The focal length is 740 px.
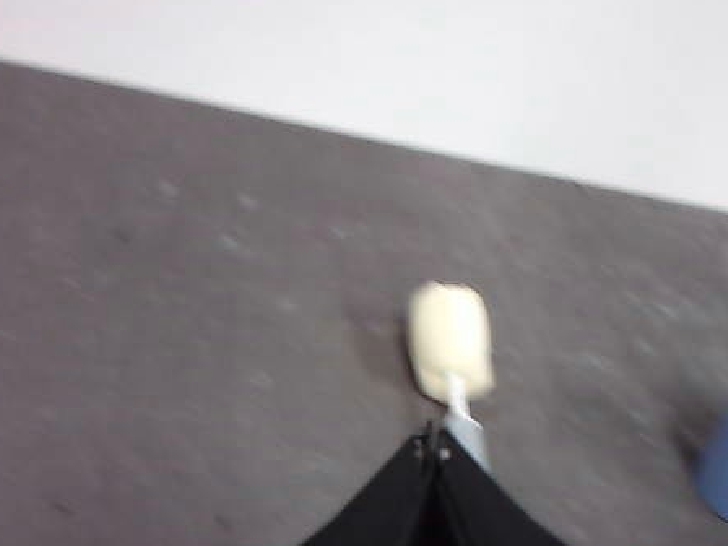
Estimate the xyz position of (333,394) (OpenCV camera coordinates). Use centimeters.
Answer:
(-1.9, 7.7, 46.9)

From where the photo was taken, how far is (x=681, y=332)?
26.27 inches

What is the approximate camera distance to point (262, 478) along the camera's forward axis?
0.398 m

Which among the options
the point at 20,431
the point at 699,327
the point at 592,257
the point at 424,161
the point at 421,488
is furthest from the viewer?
the point at 424,161

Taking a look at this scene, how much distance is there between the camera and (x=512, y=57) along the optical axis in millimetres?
784

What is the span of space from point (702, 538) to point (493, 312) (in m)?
0.233

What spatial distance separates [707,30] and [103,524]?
76.7 cm

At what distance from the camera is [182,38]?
0.729 m

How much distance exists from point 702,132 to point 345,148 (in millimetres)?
442

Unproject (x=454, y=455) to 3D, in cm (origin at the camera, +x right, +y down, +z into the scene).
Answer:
(1.4, 3.0, 11.7)

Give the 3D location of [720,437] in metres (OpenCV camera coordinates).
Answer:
(0.238, 0.110, 0.472)

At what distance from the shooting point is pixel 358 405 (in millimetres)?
467

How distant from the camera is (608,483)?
470 millimetres

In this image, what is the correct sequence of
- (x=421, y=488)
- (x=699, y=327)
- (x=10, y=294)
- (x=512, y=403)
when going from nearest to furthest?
(x=421, y=488), (x=10, y=294), (x=512, y=403), (x=699, y=327)

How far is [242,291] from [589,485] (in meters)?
0.271

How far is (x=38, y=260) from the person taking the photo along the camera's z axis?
49.8cm

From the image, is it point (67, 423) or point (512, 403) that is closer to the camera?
point (67, 423)

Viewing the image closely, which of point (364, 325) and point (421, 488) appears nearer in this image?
point (421, 488)

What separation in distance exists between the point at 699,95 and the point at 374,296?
51.8 cm

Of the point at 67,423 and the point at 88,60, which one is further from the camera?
the point at 88,60

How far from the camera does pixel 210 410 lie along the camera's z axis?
0.430 m

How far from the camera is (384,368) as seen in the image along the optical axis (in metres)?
0.505

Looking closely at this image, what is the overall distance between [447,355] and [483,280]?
0.616 feet
